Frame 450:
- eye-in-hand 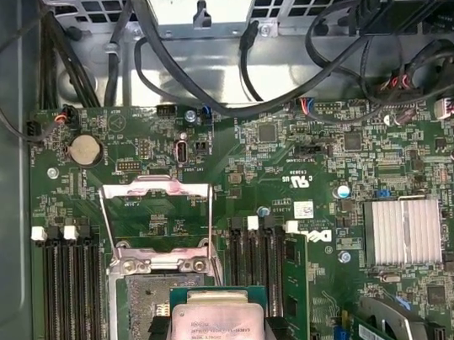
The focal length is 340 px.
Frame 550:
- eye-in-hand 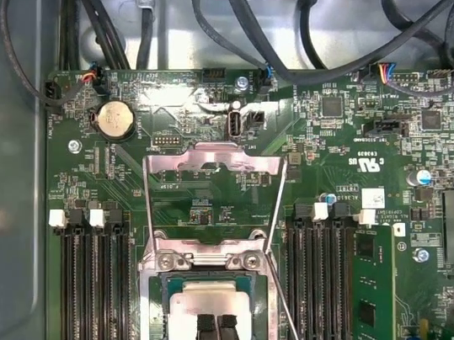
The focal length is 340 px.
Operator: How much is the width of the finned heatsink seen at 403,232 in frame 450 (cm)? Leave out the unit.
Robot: 4.6
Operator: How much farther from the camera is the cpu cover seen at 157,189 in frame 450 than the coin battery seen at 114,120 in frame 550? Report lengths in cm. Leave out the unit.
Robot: 4.0
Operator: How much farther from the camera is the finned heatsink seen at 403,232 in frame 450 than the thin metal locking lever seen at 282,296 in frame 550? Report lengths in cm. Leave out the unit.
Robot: 2.9
